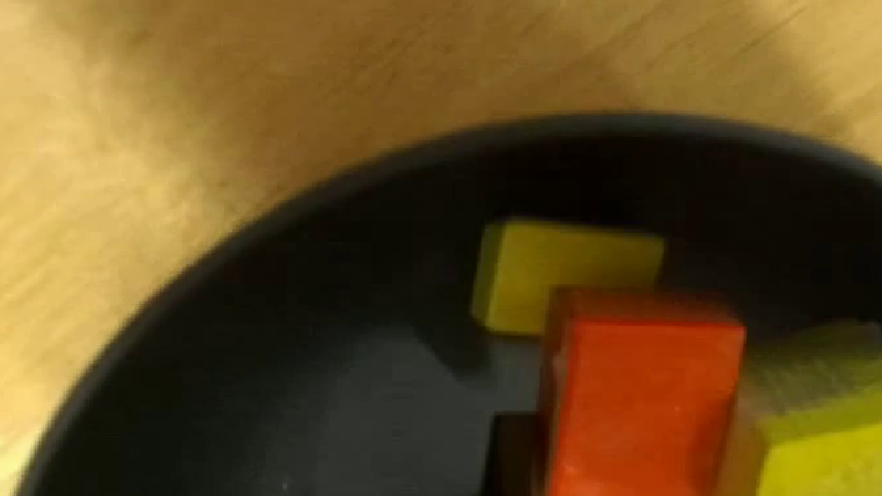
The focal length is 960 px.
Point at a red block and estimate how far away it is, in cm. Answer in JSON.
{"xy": [641, 360], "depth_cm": 13.7}
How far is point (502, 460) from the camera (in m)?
0.141
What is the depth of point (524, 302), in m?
0.156
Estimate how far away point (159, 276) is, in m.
0.176
